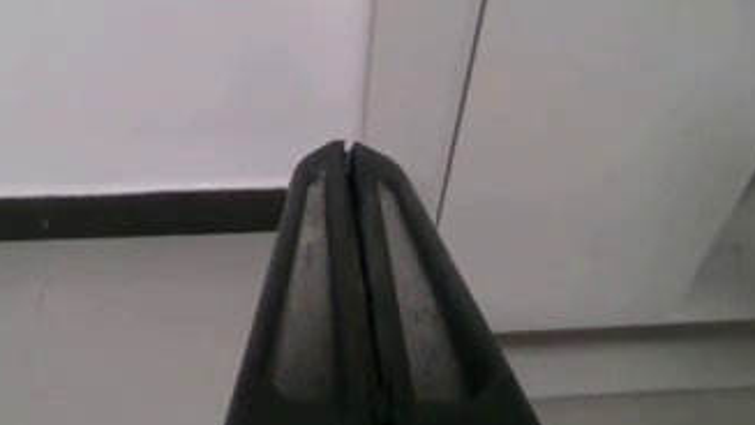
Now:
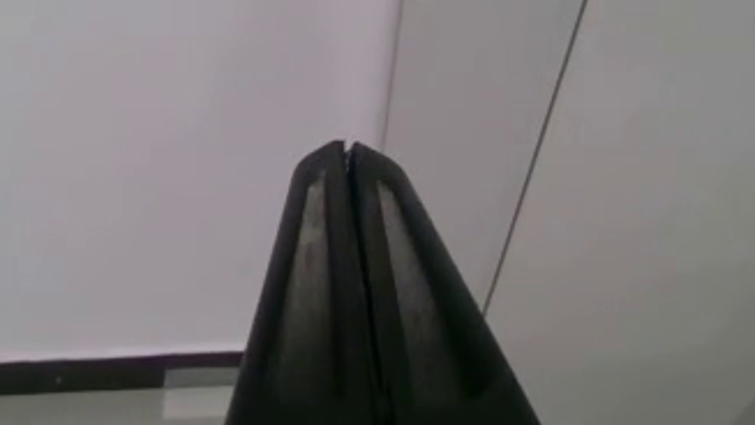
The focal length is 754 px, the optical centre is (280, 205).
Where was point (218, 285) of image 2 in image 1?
[210, 102]
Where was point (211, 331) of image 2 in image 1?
[204, 164]
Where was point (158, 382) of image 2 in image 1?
[149, 227]
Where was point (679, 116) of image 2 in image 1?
out of view
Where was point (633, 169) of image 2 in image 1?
out of view
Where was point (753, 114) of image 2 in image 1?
out of view
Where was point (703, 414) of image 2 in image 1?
[724, 152]
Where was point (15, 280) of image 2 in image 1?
out of view
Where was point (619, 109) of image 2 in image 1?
out of view
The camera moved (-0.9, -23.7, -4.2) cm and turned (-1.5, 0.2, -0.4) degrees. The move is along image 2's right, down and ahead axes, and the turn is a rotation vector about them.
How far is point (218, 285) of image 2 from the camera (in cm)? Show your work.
Same point in image 1: (210, 102)
Lens distortion: small
Corrected for the turn = (210, 102) rotated by (1.5, -0.2, 0.4) degrees = (208, 81)
Shift in y = 81 - 285 = -204 px
Pixels from centre = 81 - 205 = -124 px
Depth = (focal length * move down - pixels from centre * move ahead) / shift = (754 * (-23.7) - (-124) * (-4.2)) / (-204) = (-17869.8 - 520.8) / (-204) = -18390.6 / (-204) = 90.1 cm
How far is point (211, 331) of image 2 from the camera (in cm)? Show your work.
Same point in image 1: (204, 164)
Lens distortion: small
Corrected for the turn = (204, 164) rotated by (1.5, -0.2, 0.4) degrees = (202, 144)
Shift in y = 144 - 331 = -187 px
Pixels from centre = 144 - 205 = -61 px
Depth = (focal length * move down - pixels from centre * move ahead) / shift = (754 * (-23.7) - (-61) * (-4.2)) / (-187) = (-17869.8 - 256.2) / (-187) = -18126 / (-187) = 96.9 cm
